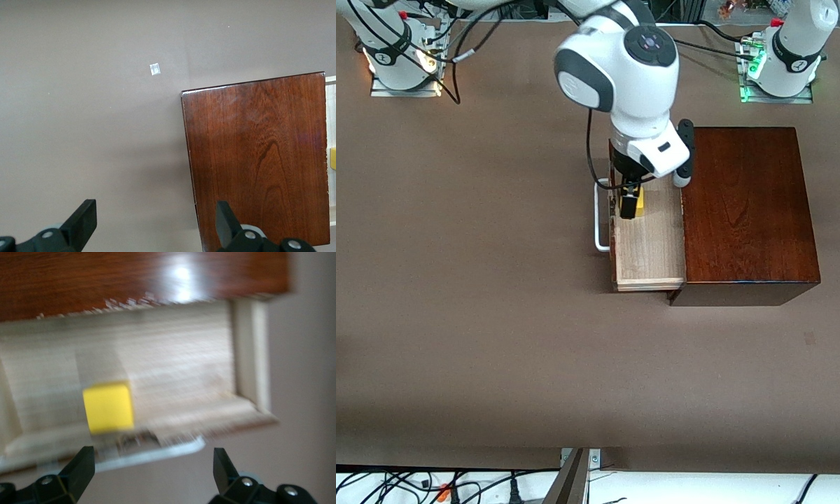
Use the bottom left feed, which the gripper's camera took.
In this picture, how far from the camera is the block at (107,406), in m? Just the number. 0.219
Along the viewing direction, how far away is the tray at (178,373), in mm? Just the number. 281
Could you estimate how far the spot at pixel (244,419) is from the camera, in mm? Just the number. 241
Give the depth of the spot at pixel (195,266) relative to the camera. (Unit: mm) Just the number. 181
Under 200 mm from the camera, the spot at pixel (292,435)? no
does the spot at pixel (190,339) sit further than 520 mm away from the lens no
